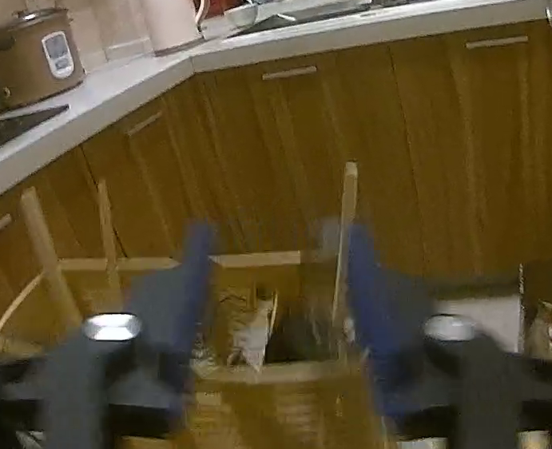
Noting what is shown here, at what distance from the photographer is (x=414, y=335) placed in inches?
3.39

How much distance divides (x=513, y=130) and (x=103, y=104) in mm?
922

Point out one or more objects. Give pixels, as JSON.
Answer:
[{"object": "thin wooden stick", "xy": [345, 238]}]

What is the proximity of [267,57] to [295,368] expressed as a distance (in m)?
1.076

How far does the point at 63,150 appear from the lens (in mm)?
856

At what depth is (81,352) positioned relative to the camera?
0.263 ft

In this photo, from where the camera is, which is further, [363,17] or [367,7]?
[367,7]

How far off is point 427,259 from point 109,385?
1335mm

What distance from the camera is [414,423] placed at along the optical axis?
0.077 metres

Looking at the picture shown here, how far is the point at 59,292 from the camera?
10.30 inches

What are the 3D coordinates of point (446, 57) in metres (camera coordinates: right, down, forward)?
(0.383, -0.362, 1.006)

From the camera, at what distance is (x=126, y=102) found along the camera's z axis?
39.87 inches

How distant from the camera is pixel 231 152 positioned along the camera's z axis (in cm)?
134.4

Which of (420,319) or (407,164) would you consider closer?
(420,319)

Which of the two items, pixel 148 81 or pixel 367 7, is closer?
pixel 148 81

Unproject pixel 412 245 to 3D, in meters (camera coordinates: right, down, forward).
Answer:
(0.373, 0.066, 1.325)

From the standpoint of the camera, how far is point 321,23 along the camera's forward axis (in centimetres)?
112.7

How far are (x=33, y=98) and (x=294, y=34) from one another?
724 mm
